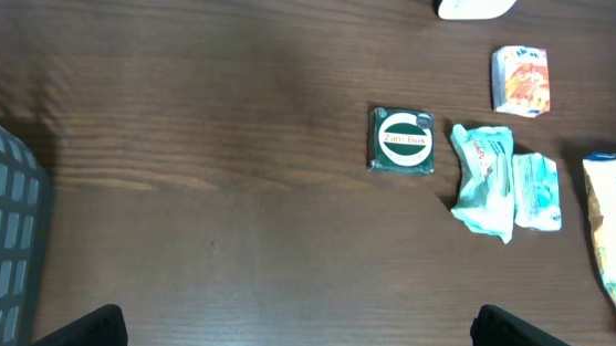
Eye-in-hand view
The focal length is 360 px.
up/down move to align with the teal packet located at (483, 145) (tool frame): 3.9 cm down
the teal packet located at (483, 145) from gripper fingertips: 34.8 cm
